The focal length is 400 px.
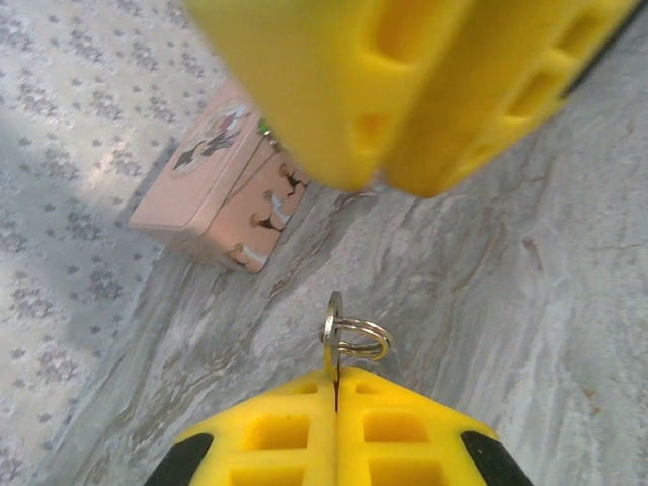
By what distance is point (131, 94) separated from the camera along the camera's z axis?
24.24 inches

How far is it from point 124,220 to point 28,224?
11.6 centimetres

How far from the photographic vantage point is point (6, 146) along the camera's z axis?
1.616 feet

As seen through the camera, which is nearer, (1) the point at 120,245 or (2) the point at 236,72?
(2) the point at 236,72

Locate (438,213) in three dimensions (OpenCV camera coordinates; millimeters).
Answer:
(77, -21, 280)

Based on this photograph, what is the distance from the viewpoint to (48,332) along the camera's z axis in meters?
0.499

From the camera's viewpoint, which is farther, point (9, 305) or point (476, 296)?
point (9, 305)

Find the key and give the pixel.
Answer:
(333, 324)

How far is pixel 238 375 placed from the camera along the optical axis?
0.322 metres

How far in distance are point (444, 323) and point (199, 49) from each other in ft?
2.301

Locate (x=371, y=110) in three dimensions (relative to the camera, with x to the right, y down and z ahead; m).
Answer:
(0.006, -0.018, 0.055)

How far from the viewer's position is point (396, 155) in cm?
8.8

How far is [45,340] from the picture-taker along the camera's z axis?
49.6cm

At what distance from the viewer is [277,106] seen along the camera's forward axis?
61 millimetres

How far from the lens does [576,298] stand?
19.3 centimetres

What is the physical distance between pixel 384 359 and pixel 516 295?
0.281ft

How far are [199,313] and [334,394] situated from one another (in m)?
0.367

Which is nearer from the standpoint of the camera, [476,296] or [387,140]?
[387,140]
